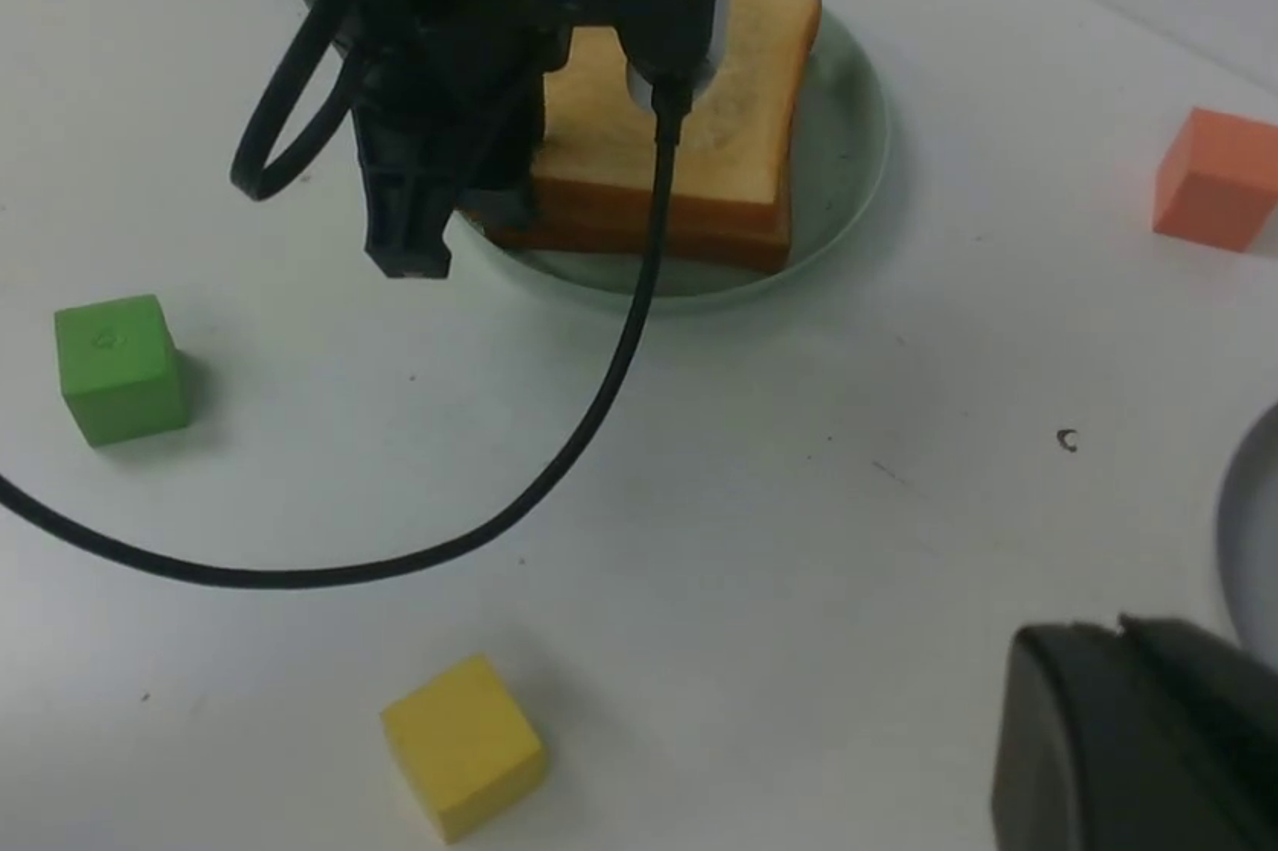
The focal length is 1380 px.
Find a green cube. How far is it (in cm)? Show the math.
Location: (112, 336)
Edges: (106, 302), (132, 437)
Apparent span = √((132 − 106)² + (437 − 302)²) = 137 px
True span ≈ 4.7 cm
Distance from the camera = focal length × true span ÷ apparent span = 1380 × 4.7 ÷ 137 = 47.3 cm
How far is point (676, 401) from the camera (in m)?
0.498
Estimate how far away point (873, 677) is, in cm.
44.5
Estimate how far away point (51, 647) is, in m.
0.445
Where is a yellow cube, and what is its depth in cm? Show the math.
Location: (464, 740)
Edges: (425, 685), (503, 809)
Apparent span = √((503 − 425)² + (809 − 685)²) = 146 px
True span ≈ 4.3 cm
Distance from the camera = focal length × true span ÷ apparent span = 1380 × 4.3 ÷ 146 = 40.6 cm
